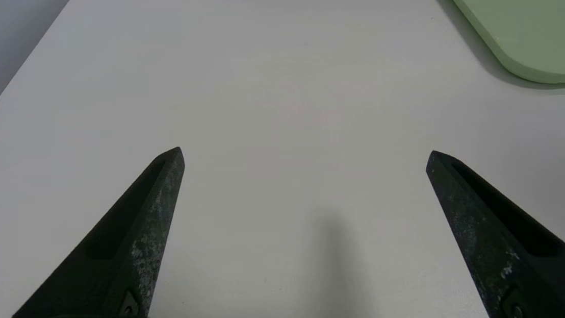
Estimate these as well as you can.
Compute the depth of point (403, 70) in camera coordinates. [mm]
261 millimetres
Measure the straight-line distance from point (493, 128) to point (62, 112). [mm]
322 millimetres
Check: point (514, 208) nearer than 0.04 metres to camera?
No
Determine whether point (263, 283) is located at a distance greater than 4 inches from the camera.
Yes
